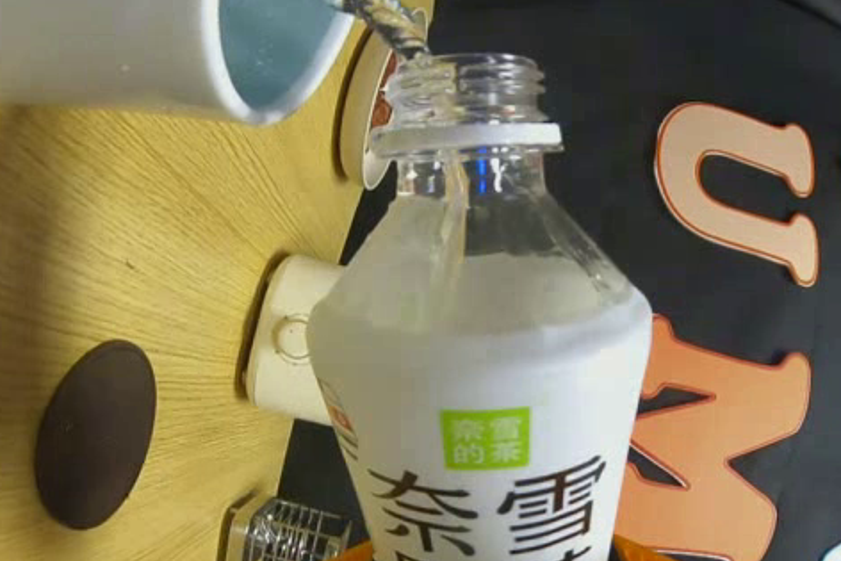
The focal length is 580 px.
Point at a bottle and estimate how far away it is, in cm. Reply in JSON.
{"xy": [481, 319], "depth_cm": 8.0}
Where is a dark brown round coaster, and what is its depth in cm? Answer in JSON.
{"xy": [95, 431], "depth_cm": 19.7}
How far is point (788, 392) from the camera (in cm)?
70.5
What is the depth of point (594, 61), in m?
0.771
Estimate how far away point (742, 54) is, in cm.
84.8
